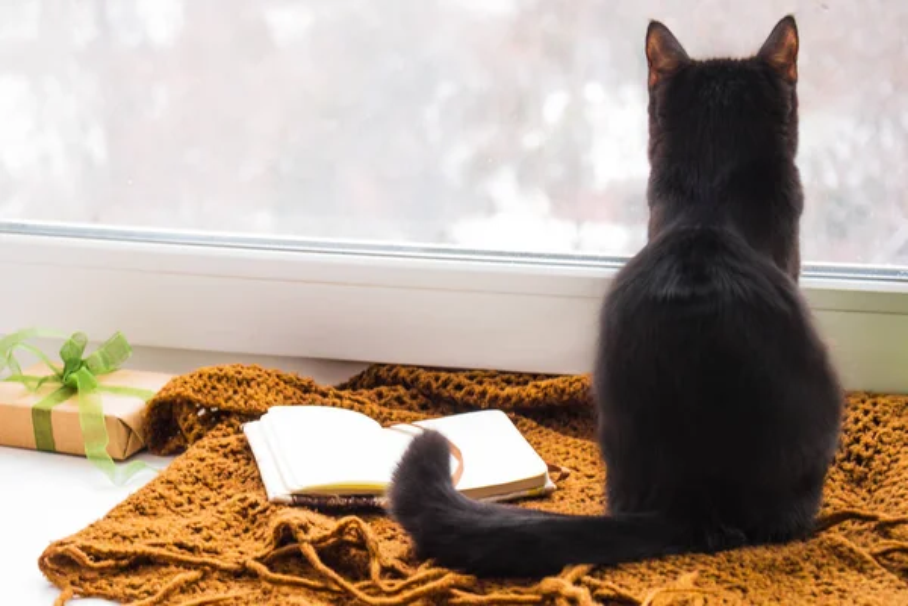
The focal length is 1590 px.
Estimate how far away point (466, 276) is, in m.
1.54
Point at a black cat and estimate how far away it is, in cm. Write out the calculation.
Location: (684, 349)
Endpoints: (593, 562), (793, 21)
Apparent size = sqrt((793 - 593)**2 + (562 - 21)**2) = 577 px
Real size ~ 43.3 cm
Distance = focal length * real size / apparent size = 1590 * 43.3 / 577 = 119.3 cm
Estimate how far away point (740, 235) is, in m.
1.24
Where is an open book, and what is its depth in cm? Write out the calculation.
Location: (374, 455)
Endpoints: (253, 452), (544, 461)
Apparent size = sqrt((544 - 253)**2 + (461 - 452)**2) = 291 px
Real size ~ 24.9 cm
Distance = focal length * real size / apparent size = 1590 * 24.9 / 291 = 136.1 cm
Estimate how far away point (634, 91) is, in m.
1.52
